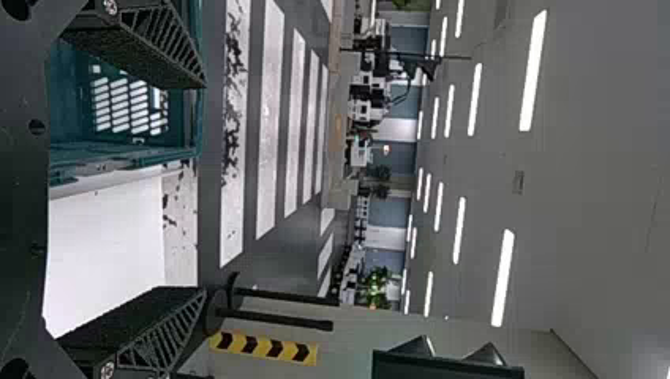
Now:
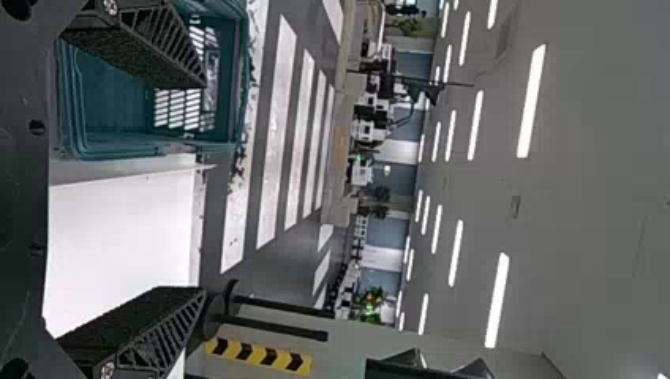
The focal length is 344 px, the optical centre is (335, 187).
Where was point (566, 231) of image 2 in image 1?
[573, 205]
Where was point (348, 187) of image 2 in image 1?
[347, 168]
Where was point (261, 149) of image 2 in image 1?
[254, 137]
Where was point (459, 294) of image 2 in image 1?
[463, 271]
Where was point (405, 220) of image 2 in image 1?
[406, 198]
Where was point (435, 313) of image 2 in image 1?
[440, 291]
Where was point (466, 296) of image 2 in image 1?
[471, 273]
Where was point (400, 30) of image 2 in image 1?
[393, 4]
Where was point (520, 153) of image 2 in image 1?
[522, 128]
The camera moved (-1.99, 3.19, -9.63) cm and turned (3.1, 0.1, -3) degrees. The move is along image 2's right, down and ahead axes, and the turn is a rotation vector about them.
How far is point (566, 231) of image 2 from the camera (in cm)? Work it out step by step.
Same point in image 1: (573, 205)
Lens distortion: small
With the camera's turn undone = (573, 205) rotated by (-3.1, -0.1, 3) degrees = (572, 236)
Disparity in x = 572 − 566 = 6 px, too small to triangulate
Depth ≈ 285.5 cm
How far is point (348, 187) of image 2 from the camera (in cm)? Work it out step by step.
Same point in image 1: (347, 168)
Lens distortion: small
With the camera's turn undone = (347, 168) rotated by (-3.1, -0.1, 3) degrees = (347, 187)
Disparity in x = 347 − 348 = -1 px, too small to triangulate
Depth ≈ 990.4 cm
